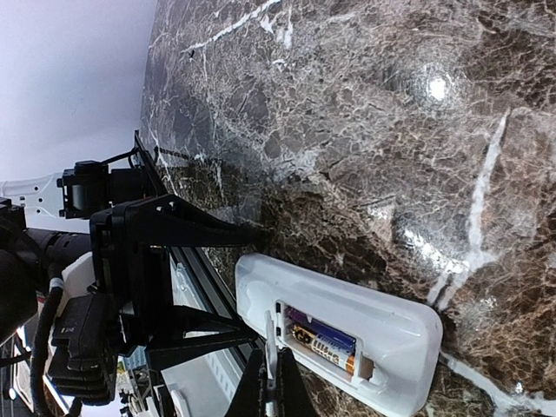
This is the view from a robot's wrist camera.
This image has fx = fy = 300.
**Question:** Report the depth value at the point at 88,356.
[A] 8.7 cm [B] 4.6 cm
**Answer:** [A] 8.7 cm

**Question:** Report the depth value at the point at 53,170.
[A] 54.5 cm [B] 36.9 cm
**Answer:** [A] 54.5 cm

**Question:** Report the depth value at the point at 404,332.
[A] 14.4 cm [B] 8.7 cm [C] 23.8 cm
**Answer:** [B] 8.7 cm

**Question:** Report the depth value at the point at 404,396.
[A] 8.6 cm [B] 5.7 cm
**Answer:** [A] 8.6 cm

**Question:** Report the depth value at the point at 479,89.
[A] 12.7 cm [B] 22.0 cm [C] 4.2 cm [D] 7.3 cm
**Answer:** [D] 7.3 cm

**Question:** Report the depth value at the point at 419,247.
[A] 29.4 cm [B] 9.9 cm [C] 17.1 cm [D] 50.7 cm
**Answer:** [B] 9.9 cm

